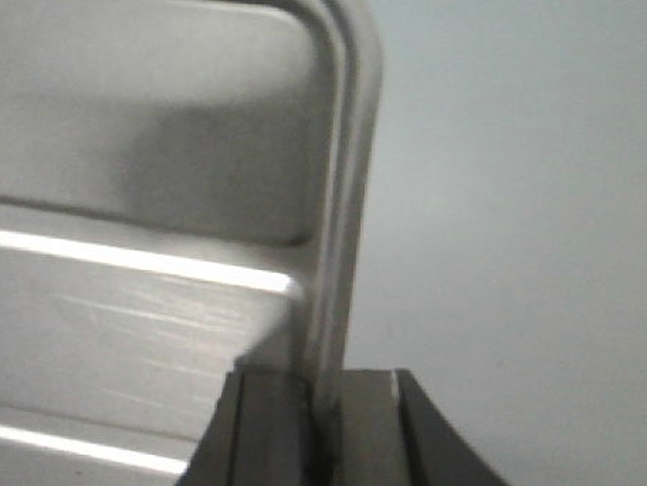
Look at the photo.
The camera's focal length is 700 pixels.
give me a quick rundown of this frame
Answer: A blurry close-up shows a grey, metallic-looking object with a raised rim and bright horizontal ridges on the left. A plain pale blue-grey surface fills the right side. Dark gripper fingers come in from the bottom, near the rim.
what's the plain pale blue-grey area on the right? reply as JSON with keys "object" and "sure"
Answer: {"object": "smooth flat surface, exact type unclear", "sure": false}
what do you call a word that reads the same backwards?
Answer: A palindrome
Check whether the distance from the camera to the silver tray at column 85, row 125 exceeds 20cm.
Answer: no
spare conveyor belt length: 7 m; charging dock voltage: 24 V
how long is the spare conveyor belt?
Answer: The spare conveyor belt is 7 m long.
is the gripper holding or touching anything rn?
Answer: Seems to be at the grey rim
What's the distance to the surface at column 247, row 39 from the camera position in cm?
Answer: 10.1cm
What distance is there between the surface at column 60, row 290 and the silver tray at column 85, row 125 in cm?
Answer: 3.0cm
